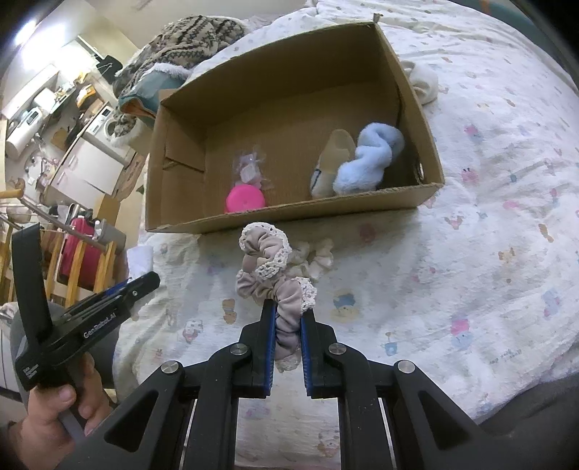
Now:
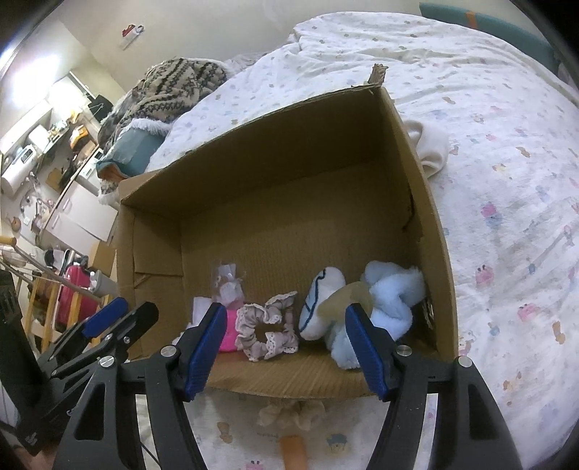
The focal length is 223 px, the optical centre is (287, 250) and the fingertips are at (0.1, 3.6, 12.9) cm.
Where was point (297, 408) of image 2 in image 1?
[307, 258]
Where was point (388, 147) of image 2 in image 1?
[381, 66]
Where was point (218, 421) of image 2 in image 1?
[223, 299]
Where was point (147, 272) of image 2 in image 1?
[175, 160]
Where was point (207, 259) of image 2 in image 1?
[229, 153]
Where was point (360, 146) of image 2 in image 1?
[361, 68]
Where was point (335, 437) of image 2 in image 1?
[342, 299]
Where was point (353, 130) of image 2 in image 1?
[355, 54]
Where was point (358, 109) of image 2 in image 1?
[357, 39]
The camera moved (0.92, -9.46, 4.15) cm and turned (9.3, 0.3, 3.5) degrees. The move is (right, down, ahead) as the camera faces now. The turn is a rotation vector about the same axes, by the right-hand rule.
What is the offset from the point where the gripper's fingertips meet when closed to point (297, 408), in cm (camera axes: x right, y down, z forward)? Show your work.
Match in image 1: (307, 258)
Lens distortion: too large to triangulate
Depth by eye ≈ 15.2 cm
Right of the camera ≈ 0.8 cm
Down from the camera ≈ 13.2 cm
Offset = (right, down, depth) - fingertips = (0.8, 13.2, 15.2) - (0.1, 3.6, 12.9) = (0.7, 9.6, 2.3) cm
Between the fingers? no
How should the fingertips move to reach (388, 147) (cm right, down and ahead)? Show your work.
Match in image 1: (381, 66)
Lens distortion: too large to triangulate
Depth by eye ≈ 14.8 cm
Right of the camera ≈ 7.9 cm
Down from the camera ≈ -8.1 cm
Offset = (right, down, depth) - fingertips = (7.9, -8.1, 14.8) - (0.1, 3.6, 12.9) = (7.8, -11.7, 1.9) cm
Between the fingers? no
